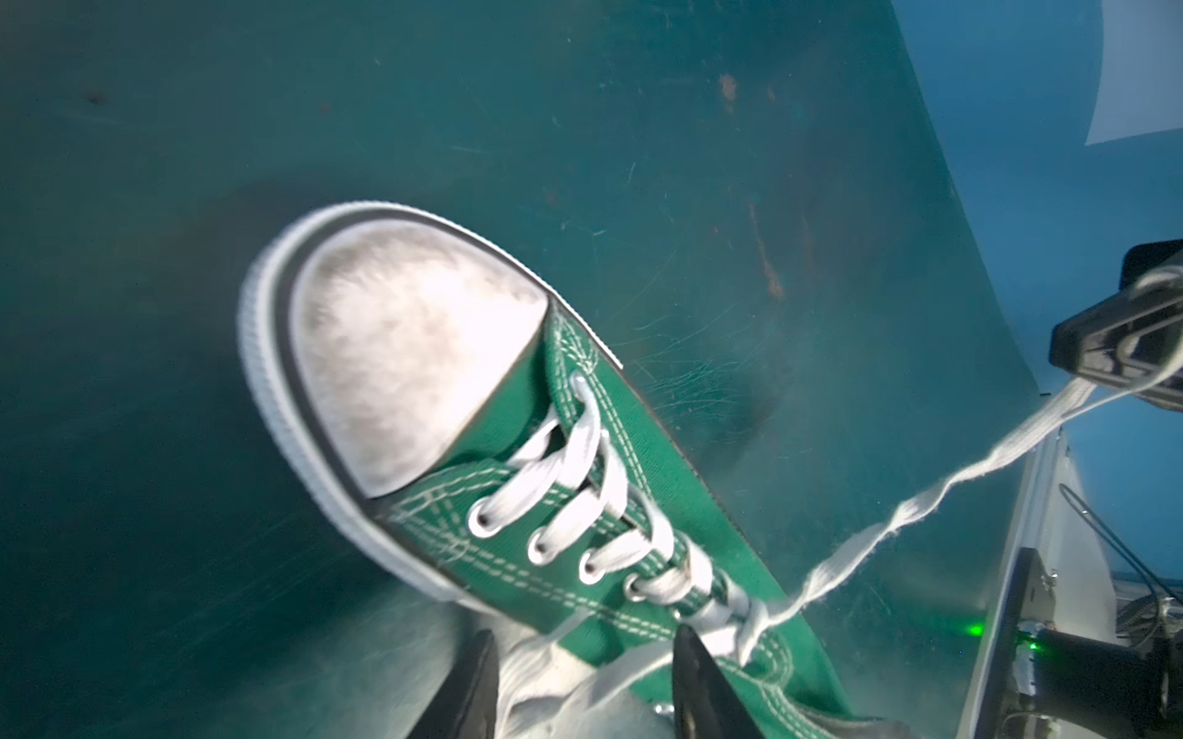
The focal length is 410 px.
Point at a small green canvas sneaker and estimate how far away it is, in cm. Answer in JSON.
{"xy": [466, 432], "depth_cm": 9.8}
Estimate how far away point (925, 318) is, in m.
0.33
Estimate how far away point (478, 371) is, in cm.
10.1
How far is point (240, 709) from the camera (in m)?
0.10
